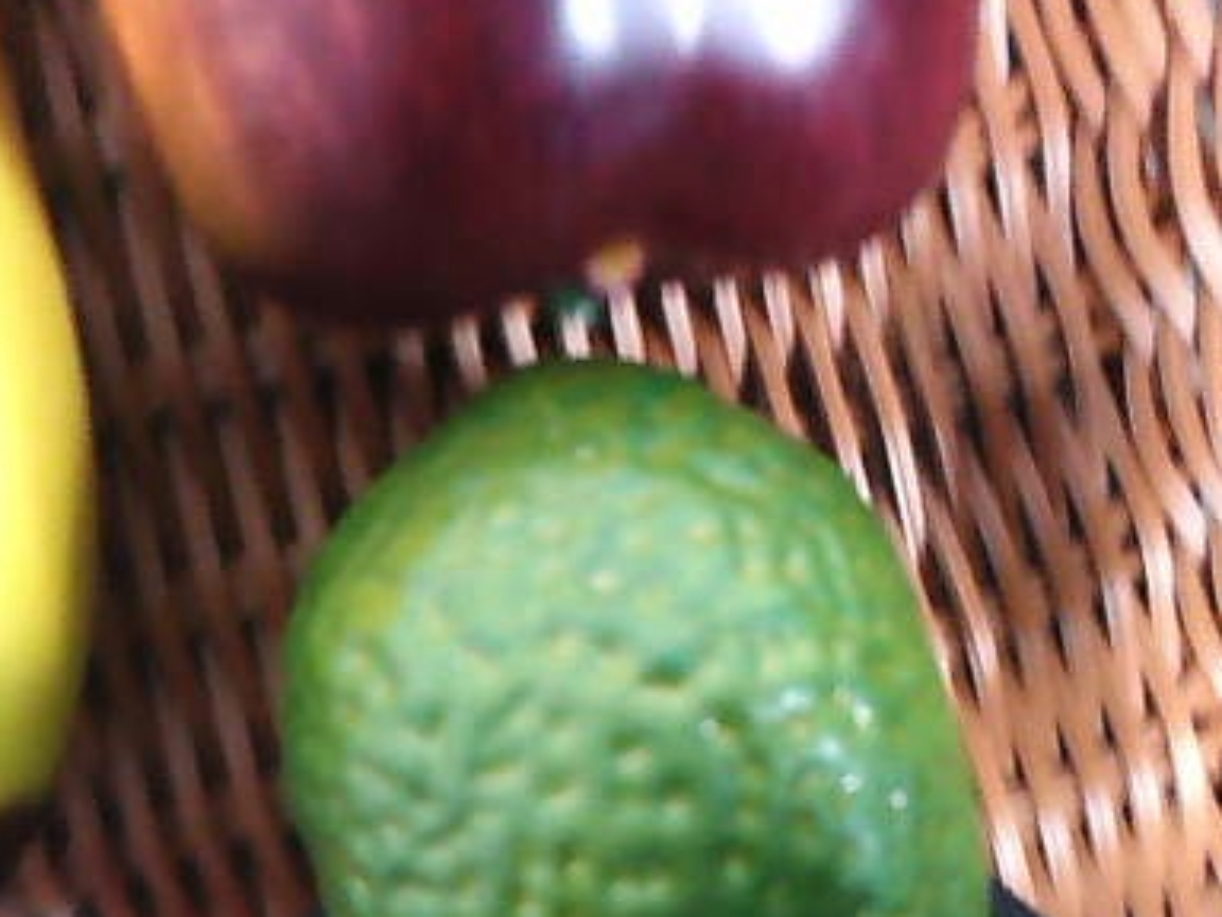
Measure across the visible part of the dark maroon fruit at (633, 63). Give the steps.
Real span ≈ 5.8 cm
Edges: (125, 63), (972, 63)
Apparent span = 972 - 125 = 847 px
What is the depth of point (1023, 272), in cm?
15.1
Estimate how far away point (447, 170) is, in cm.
9.0
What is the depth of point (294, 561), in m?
0.14
